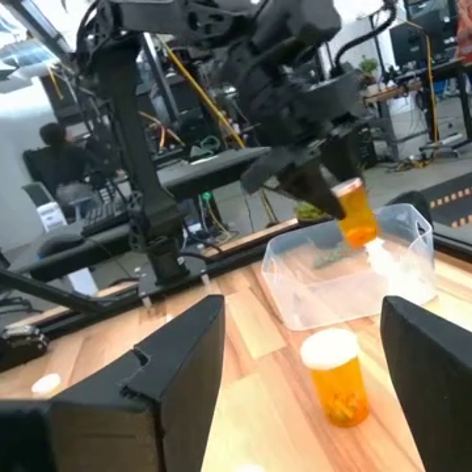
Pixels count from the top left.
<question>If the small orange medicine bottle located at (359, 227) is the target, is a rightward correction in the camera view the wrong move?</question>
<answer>No.</answer>
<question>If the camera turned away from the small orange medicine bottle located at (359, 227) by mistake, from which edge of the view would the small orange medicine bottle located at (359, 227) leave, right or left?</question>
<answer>Right.</answer>
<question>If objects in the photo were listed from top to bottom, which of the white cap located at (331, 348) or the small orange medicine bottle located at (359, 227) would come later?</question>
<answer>The white cap.</answer>
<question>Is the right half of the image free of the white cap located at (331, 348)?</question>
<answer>No.</answer>
